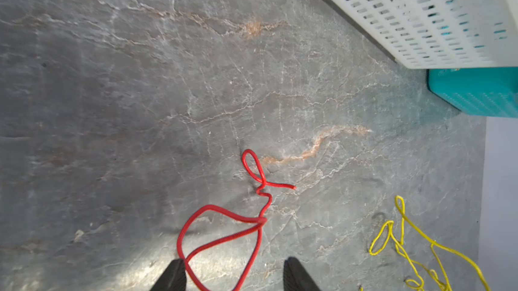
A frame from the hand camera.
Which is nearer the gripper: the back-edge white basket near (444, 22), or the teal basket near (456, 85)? The back-edge white basket
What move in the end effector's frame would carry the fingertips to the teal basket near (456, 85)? 32.1 cm right, then 4.1 cm up, then 23.3 cm forward
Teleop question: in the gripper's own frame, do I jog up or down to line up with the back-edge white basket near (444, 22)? Up
